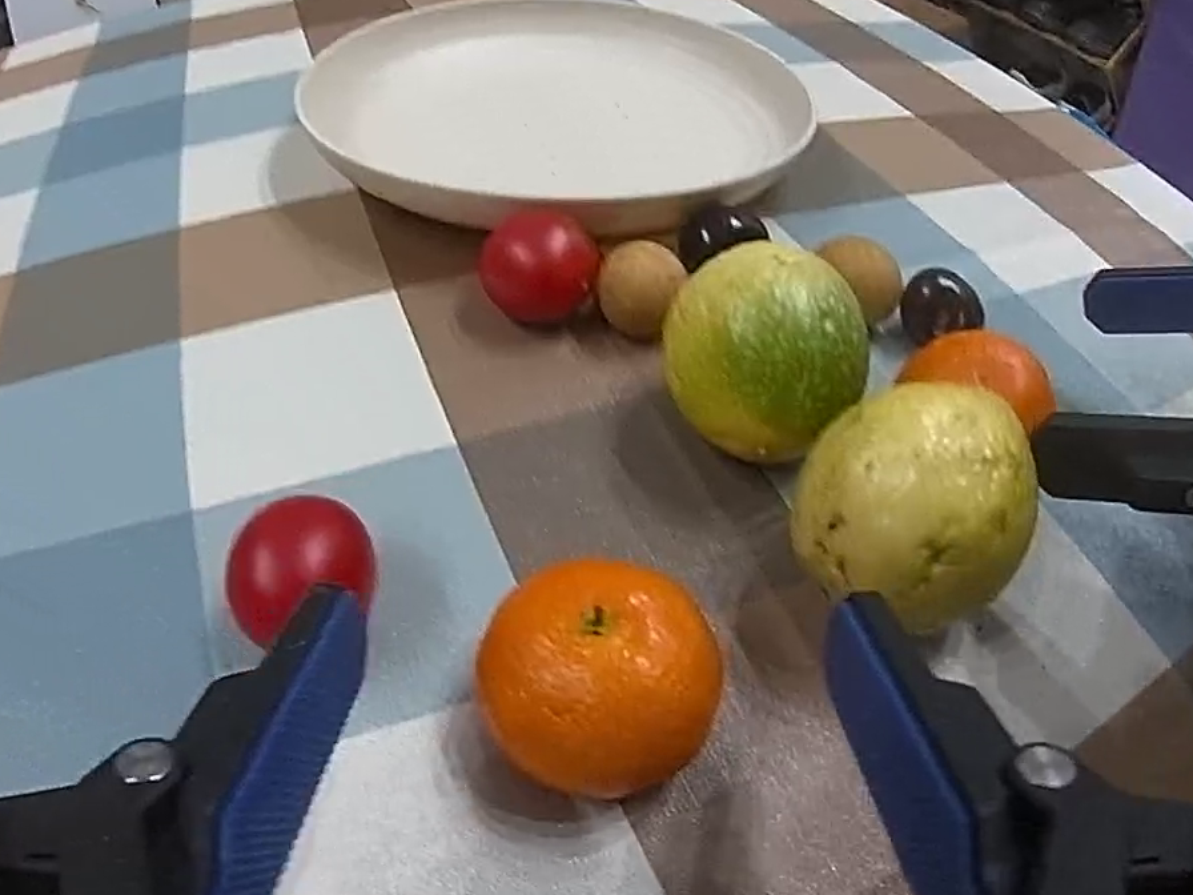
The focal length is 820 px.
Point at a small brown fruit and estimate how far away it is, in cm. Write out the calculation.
Position in the image: (639, 279)
Edge pixels: (615, 330), (658, 242)
Size in the image = √((658 - 615)² + (330 - 242)²) = 98 px
Physical size ≈ 3.2 cm
Distance = focal length × physical size / size in the image = 820 × 3.2 / 98 = 26.8 cm
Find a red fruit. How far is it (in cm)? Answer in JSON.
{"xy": [298, 544], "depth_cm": 17.1}
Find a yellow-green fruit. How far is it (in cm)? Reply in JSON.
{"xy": [914, 506], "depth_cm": 14.7}
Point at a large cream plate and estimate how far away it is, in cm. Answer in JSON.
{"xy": [469, 111], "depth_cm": 36.6}
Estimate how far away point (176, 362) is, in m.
0.254
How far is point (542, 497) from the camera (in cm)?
22.5
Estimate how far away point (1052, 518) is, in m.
0.223
